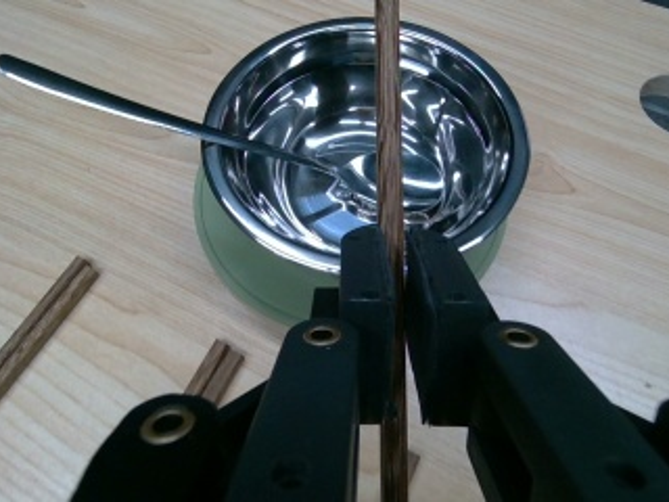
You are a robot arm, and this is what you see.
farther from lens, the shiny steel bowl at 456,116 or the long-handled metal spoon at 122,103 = The shiny steel bowl
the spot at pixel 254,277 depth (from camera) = 21.6 cm
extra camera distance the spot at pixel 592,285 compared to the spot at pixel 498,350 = 14.5 cm
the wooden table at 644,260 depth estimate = 21.7 cm
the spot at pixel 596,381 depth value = 19.3 cm
